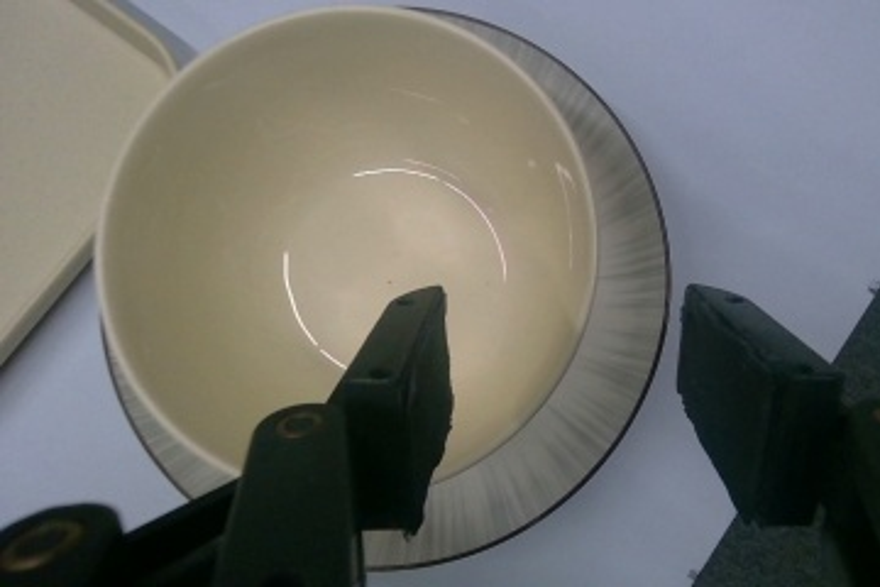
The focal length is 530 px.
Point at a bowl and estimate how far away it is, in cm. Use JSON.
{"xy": [365, 162], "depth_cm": 18.4}
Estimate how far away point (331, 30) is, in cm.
14.1
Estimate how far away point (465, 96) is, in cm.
15.6
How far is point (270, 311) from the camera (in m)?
0.176
